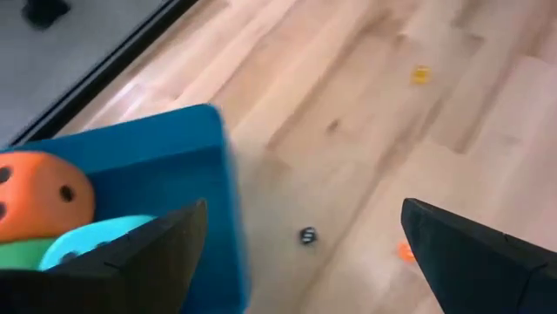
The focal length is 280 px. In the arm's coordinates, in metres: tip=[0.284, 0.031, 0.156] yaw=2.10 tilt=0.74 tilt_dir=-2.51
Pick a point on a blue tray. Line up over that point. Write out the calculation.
Blue tray: pixel (155, 161)
Going straight down, the gripper lands at: (309, 246)
Gap right in the image ≈ -0.170 m
Gap up in the image ≈ 0.094 m
Image right, in the arm's axes = (cos(yaw), sin(yaw)) = (cos(2.10), sin(2.10)) = (-0.505, 0.863)
Image up, in the arm's axes = (-sin(yaw), cos(yaw)) = (-0.863, -0.505)
Move = gap right × image right + gap up × image up = -0.170 × (-0.505, 0.863) + 0.094 × (-0.863, -0.505) = (0.005, -0.194) m
Target = tip + move = (0.284, 0.031) + (0.005, -0.194) = (0.289, -0.163) m
Length of the move = √(0.005² + (-0.194)²) = 0.194 m
Already lined up (within 0.02 m)? 0.194 ≥ 0.02, so no
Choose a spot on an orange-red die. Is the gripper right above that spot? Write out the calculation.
Orange-red die: pixel (47, 197)
Going straight down, the gripper lands at: (309, 246)
Gap right in the image ≈ -0.232 m
Gap up in the image ≈ 0.039 m
Image right, in the arm's axes = (cos(yaw), sin(yaw)) = (cos(2.10), sin(2.10)) = (-0.505, 0.863)
Image up, in the arm's axes = (-sin(yaw), cos(yaw)) = (-0.863, -0.505)
Move = gap right × image right + gap up × image up = -0.232 × (-0.505, 0.863) + 0.039 × (-0.863, -0.505) = (0.084, -0.220) m
Target = tip + move = (0.284, 0.031) + (0.084, -0.220) = (0.368, -0.189) m
Length of the move = √(0.084² + (-0.220)²) = 0.235 m
Lined up (within 0.02 m)? 0.235 ≥ 0.02, so no
